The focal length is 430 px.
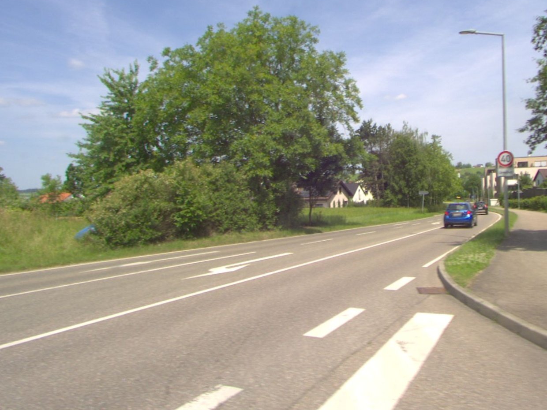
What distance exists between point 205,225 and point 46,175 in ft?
59.7

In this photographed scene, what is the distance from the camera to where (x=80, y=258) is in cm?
1324

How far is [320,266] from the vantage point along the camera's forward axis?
1067 centimetres

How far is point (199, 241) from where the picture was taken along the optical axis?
1731 cm

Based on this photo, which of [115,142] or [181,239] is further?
[115,142]

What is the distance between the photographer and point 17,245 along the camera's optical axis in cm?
1377

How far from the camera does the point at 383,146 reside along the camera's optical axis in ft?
231

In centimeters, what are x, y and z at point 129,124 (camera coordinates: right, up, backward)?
(-817, 442, -2621)

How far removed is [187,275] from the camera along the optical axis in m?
9.69

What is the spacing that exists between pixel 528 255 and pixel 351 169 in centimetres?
1908

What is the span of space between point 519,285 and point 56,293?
7.85m

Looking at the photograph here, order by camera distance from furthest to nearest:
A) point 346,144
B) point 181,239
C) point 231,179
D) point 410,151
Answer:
1. point 410,151
2. point 346,144
3. point 231,179
4. point 181,239

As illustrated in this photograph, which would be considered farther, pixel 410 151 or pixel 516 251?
pixel 410 151

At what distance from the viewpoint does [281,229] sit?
22864 millimetres

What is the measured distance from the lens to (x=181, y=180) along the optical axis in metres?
17.3

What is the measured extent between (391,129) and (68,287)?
69.8 meters

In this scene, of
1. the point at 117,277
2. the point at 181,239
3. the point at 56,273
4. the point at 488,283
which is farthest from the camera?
the point at 181,239

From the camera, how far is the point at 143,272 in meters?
10.2

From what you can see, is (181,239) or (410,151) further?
(410,151)

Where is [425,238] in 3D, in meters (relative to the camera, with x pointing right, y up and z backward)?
(6.69, -1.43, -18.39)

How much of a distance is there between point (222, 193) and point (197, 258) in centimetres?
683

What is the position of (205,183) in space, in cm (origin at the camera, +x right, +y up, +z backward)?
(-284, 89, -1905)

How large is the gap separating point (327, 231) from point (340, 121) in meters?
6.41
